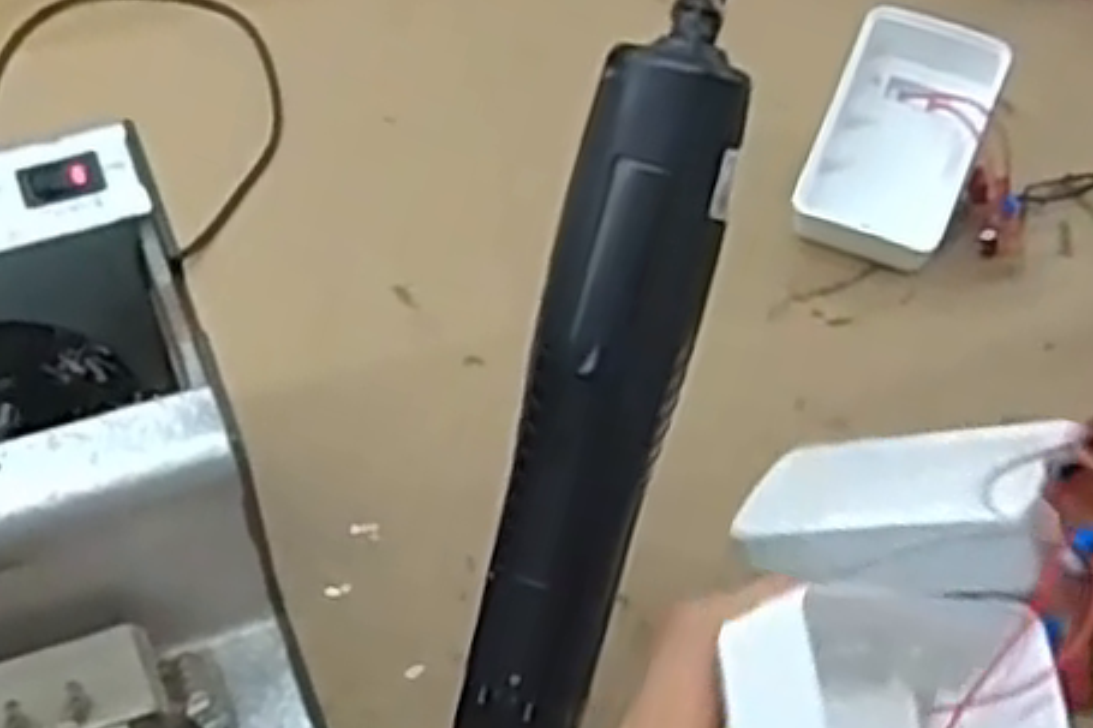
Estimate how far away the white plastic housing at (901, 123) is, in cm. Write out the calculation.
Edges: (945, 20), (850, 255)
Physical size: about 9.6 cm
Size in the image = sqrt((945 - 850)^2 + (255 - 20)^2) = 253 px
Focal length: about 1480 px
Distance = focal length * physical size / size in the image = 1480 * 9.6 / 253 = 56.2 cm
